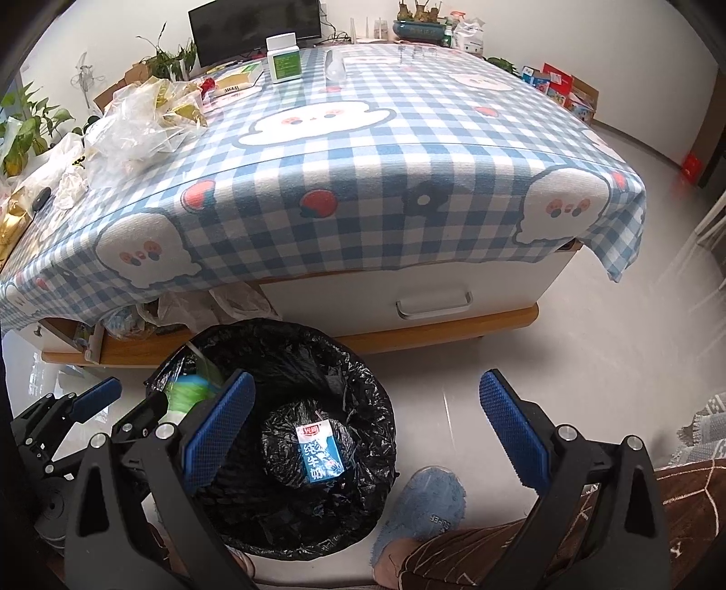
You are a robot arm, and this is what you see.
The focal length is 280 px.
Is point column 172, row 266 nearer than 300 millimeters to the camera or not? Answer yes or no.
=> yes
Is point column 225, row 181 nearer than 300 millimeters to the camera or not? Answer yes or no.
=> yes
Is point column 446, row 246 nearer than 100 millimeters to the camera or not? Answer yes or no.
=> no
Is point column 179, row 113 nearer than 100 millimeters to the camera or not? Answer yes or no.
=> no
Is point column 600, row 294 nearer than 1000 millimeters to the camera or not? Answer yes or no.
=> yes
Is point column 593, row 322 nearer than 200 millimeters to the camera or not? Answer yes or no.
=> no
